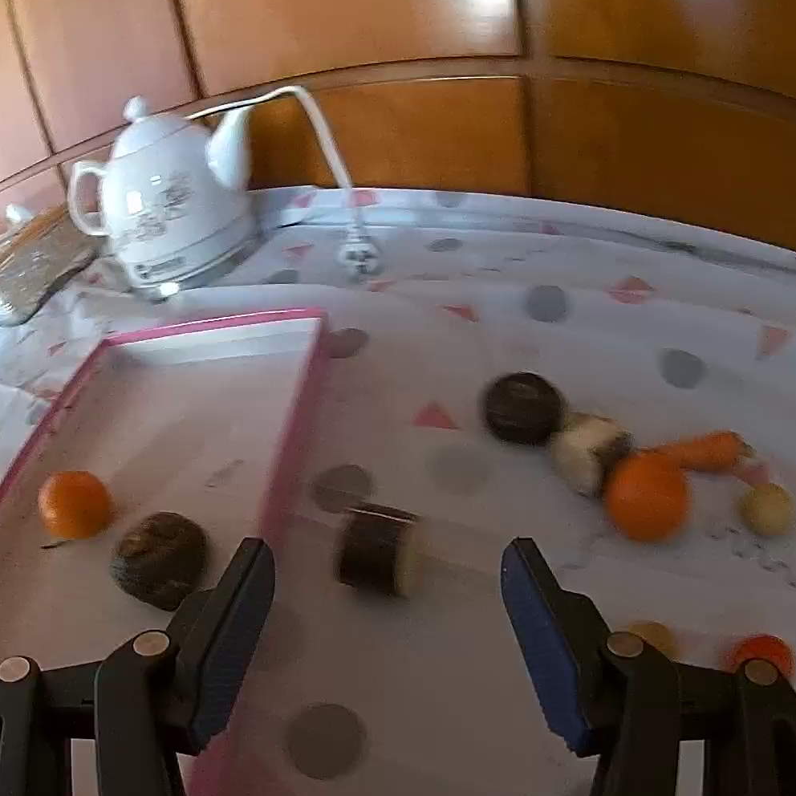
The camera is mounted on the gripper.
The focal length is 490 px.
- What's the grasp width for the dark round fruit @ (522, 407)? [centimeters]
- approx. 4.5 cm
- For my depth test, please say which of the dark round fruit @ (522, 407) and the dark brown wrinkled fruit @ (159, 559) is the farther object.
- the dark round fruit
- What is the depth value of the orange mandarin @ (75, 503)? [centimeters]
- approx. 21.6 cm
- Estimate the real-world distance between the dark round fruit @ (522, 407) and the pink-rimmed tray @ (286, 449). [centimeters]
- approx. 11.6 cm
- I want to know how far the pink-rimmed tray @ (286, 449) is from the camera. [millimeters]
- approx. 225 mm
